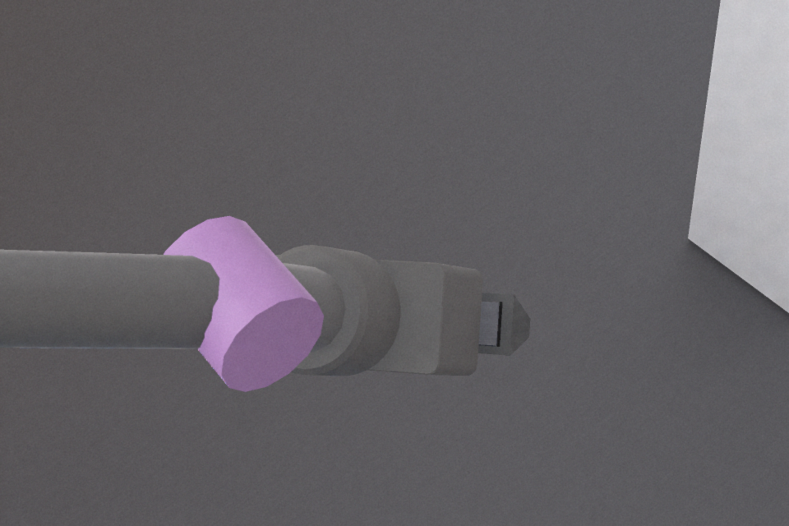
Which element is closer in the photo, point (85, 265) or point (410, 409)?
point (85, 265)

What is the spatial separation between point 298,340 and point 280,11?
1786mm

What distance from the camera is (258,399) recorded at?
87.70 inches

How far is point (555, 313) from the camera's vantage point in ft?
7.528

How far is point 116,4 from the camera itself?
2647 mm

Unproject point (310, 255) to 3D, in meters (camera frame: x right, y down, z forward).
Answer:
(-0.041, -0.004, 0.955)

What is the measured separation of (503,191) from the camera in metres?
2.416

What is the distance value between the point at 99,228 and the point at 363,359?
147.5cm

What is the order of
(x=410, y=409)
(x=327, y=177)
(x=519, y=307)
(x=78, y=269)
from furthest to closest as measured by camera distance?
1. (x=327, y=177)
2. (x=410, y=409)
3. (x=519, y=307)
4. (x=78, y=269)

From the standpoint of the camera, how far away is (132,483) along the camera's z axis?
7.089 ft

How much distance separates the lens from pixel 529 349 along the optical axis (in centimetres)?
226.2

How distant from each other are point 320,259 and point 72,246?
1469 mm

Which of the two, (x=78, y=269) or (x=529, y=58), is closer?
(x=78, y=269)

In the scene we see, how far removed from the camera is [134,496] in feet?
7.055

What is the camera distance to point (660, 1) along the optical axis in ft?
8.605

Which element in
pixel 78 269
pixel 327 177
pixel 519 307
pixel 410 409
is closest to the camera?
pixel 78 269

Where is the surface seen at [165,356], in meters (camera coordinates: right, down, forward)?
(-0.263, 0.107, 2.270)

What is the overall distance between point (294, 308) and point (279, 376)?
43mm

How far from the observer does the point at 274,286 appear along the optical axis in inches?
34.00

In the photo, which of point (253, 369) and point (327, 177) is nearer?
point (253, 369)

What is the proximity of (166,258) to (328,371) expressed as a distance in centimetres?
12.1

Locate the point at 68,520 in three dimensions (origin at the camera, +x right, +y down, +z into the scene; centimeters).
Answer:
(-35.2, 27.8, 213.3)

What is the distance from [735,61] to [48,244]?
0.852 metres
